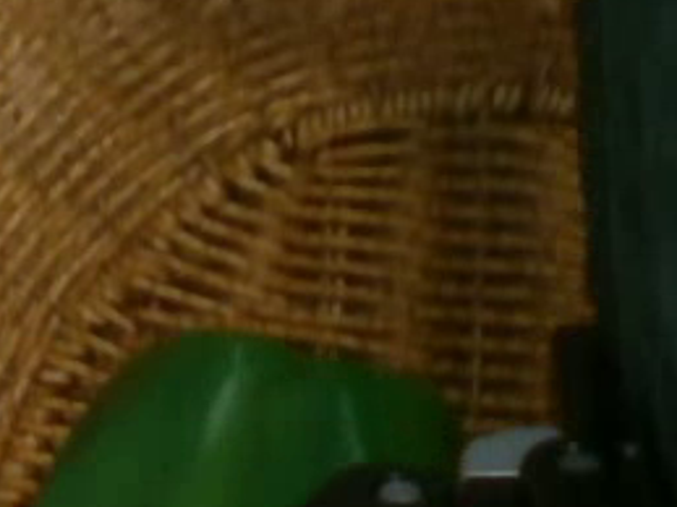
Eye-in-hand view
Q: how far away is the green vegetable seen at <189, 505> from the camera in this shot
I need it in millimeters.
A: approximately 229 millimeters
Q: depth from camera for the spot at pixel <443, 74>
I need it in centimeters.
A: approximately 28 centimeters
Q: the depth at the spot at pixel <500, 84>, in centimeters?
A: approximately 28 centimeters
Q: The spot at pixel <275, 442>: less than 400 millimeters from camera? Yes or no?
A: yes
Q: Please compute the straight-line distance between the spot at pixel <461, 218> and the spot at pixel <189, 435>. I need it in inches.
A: approximately 3 inches
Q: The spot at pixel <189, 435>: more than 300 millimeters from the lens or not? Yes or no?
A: no
